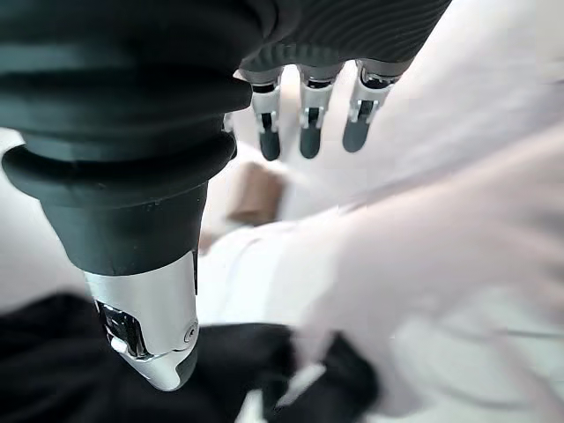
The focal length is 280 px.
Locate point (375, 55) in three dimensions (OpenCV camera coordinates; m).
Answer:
(0.034, -0.054, 0.090)

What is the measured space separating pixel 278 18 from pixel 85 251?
7.0 centimetres

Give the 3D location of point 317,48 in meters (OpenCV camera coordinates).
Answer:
(0.014, -0.052, 0.082)

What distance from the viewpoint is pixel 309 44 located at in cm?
8.0

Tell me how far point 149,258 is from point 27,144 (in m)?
0.034

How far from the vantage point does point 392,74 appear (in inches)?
4.56

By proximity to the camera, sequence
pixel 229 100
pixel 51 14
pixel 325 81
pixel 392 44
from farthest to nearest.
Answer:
1. pixel 325 81
2. pixel 392 44
3. pixel 229 100
4. pixel 51 14

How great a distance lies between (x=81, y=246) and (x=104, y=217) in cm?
1.2

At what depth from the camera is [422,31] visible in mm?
83

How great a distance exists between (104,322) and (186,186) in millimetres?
50

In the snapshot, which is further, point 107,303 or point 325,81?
point 325,81

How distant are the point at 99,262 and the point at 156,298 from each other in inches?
0.71

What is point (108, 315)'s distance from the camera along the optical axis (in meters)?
0.078

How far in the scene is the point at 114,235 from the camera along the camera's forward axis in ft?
0.215

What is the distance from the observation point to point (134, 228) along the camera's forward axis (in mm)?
66

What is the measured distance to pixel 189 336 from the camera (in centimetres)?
9.2

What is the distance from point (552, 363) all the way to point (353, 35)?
23.8 centimetres

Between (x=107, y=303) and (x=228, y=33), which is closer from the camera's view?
(x=228, y=33)

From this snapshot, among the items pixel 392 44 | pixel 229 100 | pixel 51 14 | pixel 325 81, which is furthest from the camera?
pixel 325 81

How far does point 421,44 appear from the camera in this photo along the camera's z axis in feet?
0.302

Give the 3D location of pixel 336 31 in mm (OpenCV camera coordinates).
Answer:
(18, -53, 76)

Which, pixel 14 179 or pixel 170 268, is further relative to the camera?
pixel 170 268

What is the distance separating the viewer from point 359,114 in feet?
0.518
